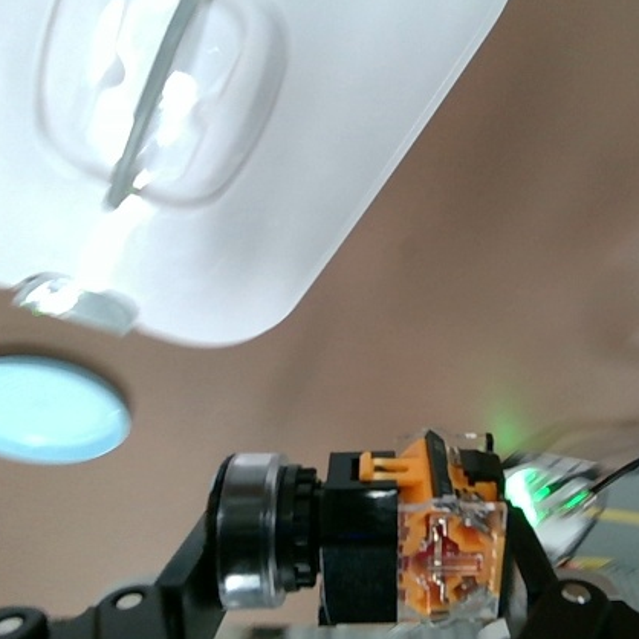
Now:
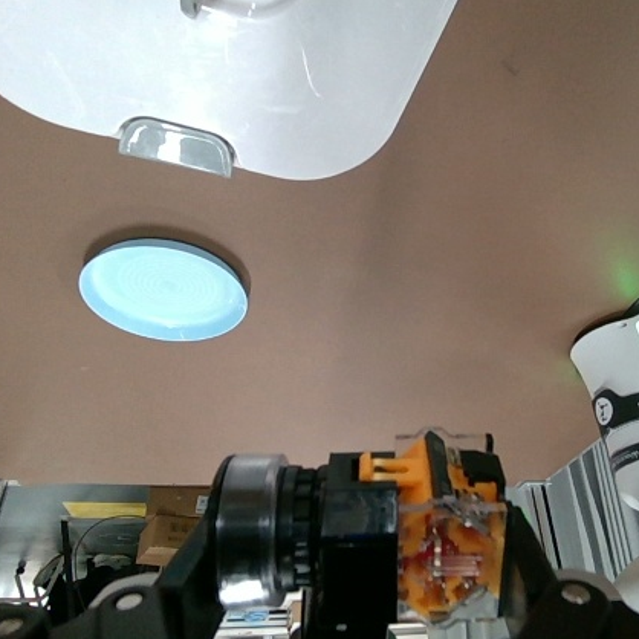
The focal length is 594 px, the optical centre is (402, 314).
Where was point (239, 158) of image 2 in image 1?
[142, 316]
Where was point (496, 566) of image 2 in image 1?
moved
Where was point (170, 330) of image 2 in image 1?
[35, 450]
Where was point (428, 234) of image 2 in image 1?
[321, 380]
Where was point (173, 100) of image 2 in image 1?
[83, 263]
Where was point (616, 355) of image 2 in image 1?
hidden
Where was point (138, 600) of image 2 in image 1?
on the gripper
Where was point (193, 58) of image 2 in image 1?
[110, 233]
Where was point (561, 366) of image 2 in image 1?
hidden
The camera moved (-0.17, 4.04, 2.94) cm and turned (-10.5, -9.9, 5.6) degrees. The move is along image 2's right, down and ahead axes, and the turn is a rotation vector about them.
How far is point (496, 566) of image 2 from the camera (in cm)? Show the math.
Same point in image 1: it moved, so can't triangulate
Depth by eye ≈ 13.3 cm
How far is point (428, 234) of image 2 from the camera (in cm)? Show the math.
Same point in image 1: (321, 380)
Lens distortion: small
Corrected for the turn = (321, 380) rotated by (10.5, 9.9, -5.6) degrees = (426, 273)
Parallax in y = 273 - 234 = 39 px
Pixels from centre = 273 - 314 = -41 px
Depth = (focal length * move down - pixels from centre * move ahead) / parallax = (594 * 4.04 - (-41) * 2.94) / 39 = (2399.76 - (-120.54)) / 39 = 2520.3 / 39 = 64.6 cm
